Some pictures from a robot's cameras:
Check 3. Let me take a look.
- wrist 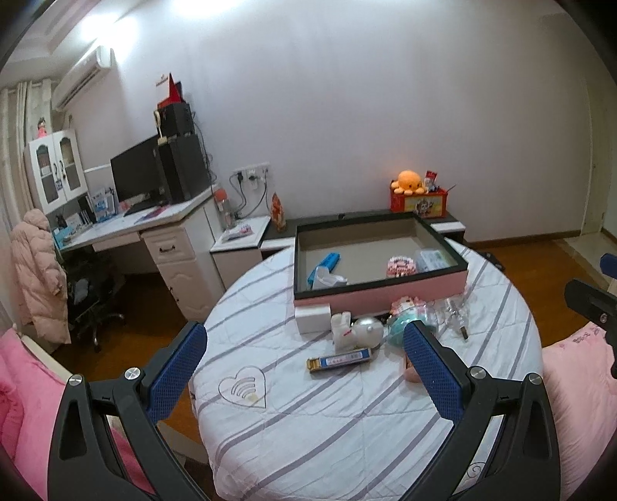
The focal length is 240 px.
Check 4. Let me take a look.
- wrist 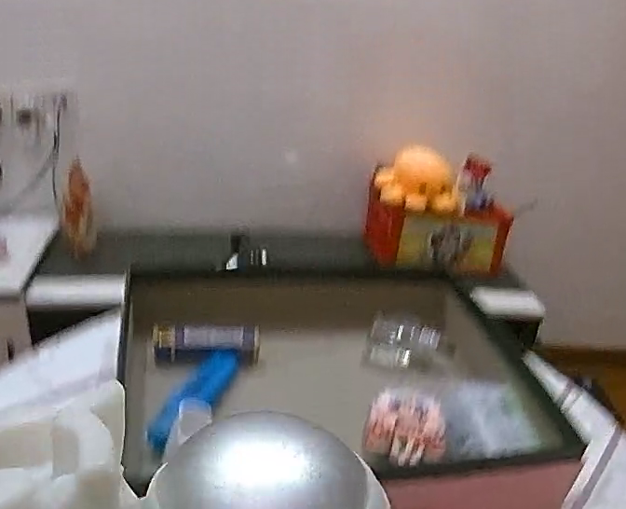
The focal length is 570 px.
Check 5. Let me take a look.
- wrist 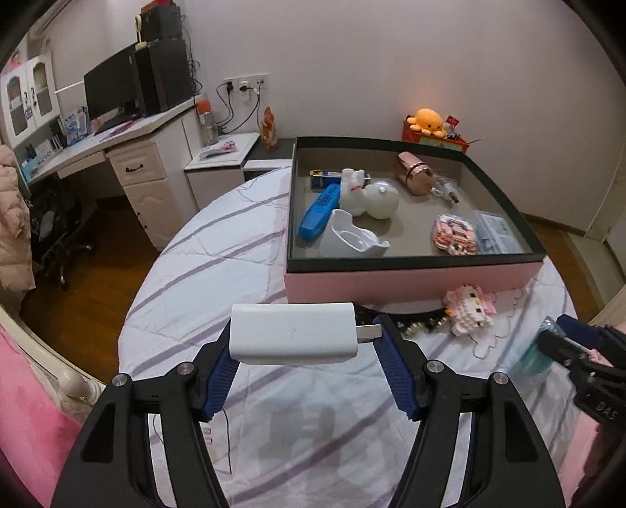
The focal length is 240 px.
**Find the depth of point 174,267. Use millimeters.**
225

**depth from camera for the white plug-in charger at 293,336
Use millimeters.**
85

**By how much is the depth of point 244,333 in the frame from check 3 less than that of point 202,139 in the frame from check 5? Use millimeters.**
757

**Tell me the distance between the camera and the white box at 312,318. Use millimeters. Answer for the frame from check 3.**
313

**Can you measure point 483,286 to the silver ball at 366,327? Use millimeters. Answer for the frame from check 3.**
244

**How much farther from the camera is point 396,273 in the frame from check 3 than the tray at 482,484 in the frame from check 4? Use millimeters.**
86

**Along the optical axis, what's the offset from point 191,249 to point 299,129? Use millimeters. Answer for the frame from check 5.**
938

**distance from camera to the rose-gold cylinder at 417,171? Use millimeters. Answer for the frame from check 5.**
285

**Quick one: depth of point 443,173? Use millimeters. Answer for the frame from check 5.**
332

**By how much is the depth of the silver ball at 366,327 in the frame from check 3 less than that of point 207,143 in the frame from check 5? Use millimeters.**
845

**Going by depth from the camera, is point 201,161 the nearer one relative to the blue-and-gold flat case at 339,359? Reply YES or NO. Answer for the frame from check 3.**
NO

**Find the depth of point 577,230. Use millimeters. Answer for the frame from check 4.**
1646

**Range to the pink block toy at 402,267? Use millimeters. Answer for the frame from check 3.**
378

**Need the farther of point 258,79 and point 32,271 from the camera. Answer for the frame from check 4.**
point 258,79

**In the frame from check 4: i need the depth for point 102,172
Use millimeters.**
1351

